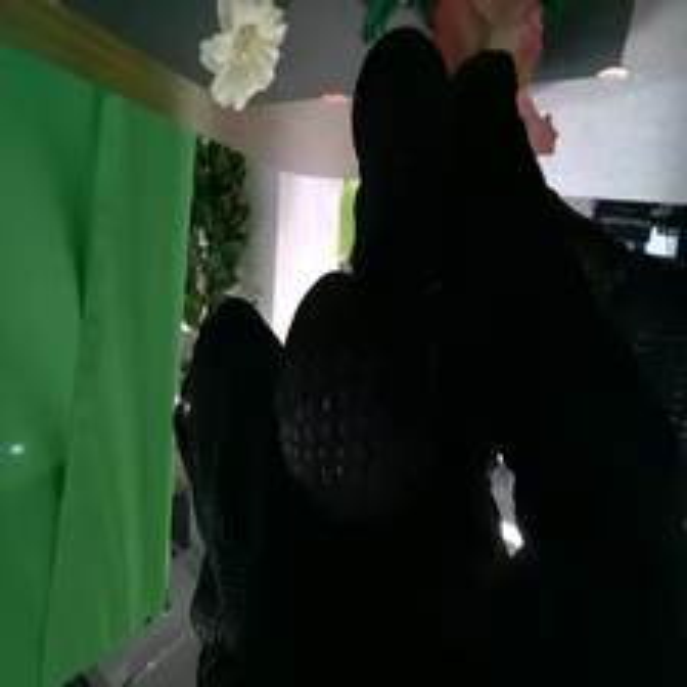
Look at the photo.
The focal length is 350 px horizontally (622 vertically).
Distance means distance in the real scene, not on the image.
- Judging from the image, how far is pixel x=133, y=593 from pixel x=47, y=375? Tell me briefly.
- Approximately 490 mm.
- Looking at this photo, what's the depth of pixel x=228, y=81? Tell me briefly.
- Approximately 174 mm.
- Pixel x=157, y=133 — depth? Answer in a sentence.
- I'd say 1228 mm.
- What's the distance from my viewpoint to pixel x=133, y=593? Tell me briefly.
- Close to 1193 mm.
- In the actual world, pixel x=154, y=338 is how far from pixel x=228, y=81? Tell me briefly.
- roughly 1259 mm
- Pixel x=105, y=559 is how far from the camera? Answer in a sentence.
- Pixel x=105, y=559 sits about 1136 mm away.
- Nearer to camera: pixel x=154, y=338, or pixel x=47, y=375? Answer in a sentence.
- The closer one is pixel x=47, y=375.
